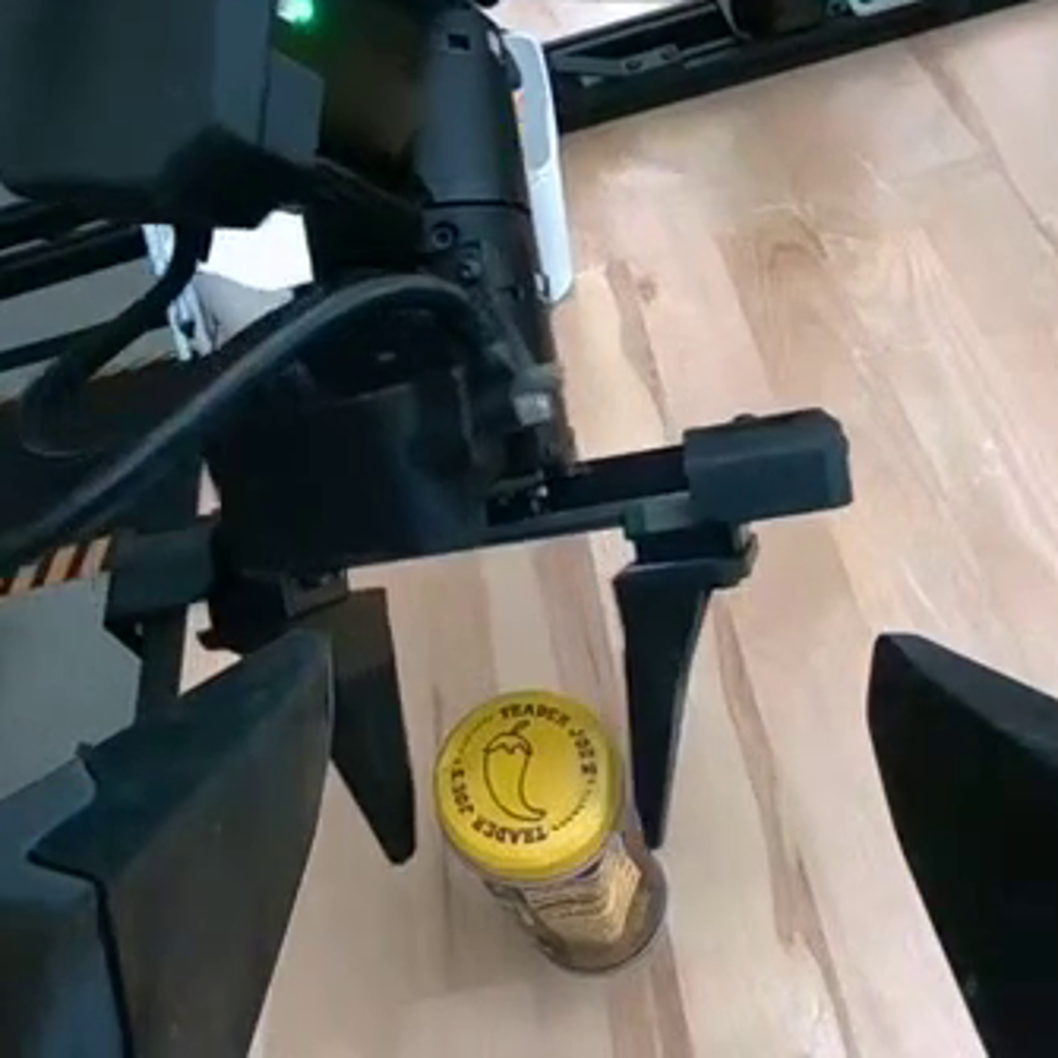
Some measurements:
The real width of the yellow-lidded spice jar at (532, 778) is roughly four centimetres.
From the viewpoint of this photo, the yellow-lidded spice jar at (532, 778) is twenty-six centimetres away.
